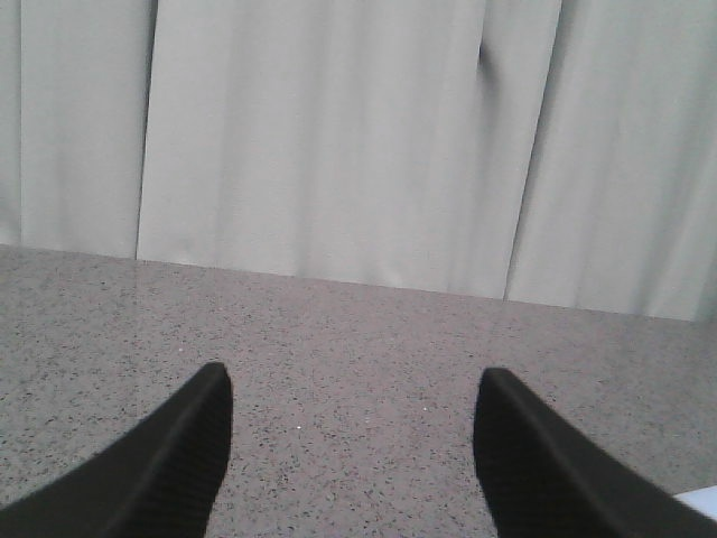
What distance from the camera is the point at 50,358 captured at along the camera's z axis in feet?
1.346

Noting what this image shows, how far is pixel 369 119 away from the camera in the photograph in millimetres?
619

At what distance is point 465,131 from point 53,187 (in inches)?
17.46

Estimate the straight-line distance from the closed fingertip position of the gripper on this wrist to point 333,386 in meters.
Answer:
0.328

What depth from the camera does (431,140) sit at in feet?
2.017

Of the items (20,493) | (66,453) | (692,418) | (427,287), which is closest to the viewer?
(20,493)

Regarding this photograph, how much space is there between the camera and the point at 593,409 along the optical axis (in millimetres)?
467

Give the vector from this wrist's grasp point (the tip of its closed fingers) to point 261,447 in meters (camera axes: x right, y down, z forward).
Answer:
(-0.062, 0.096, 0.239)

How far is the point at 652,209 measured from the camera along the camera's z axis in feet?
2.259

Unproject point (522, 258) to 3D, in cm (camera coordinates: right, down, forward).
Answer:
(19.8, 1.4, 67.0)

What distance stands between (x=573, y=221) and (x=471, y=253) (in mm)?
125

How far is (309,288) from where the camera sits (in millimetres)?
611

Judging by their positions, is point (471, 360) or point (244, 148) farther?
point (244, 148)

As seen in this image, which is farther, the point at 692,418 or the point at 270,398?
the point at 692,418

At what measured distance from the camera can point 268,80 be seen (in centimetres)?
57.1

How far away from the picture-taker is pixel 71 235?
0.599 m

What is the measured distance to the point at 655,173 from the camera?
676mm

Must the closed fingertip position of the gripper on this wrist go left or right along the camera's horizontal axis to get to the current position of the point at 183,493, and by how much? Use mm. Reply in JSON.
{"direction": "left", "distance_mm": 26}

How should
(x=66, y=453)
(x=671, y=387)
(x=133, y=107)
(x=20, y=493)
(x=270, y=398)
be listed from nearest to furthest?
(x=20, y=493)
(x=66, y=453)
(x=270, y=398)
(x=671, y=387)
(x=133, y=107)

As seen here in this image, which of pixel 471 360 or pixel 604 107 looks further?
pixel 604 107

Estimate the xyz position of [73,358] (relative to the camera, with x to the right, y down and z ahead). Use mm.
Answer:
(-213, 83, 415)

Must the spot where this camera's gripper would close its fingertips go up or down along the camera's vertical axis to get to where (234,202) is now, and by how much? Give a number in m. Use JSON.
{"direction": "up", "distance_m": 0.082}

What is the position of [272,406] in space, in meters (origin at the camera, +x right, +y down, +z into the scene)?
(-0.062, 0.115, 0.398)

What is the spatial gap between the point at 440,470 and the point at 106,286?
359 millimetres

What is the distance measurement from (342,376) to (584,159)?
38.7cm

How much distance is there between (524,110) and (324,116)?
221 mm

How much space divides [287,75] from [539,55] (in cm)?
27.0
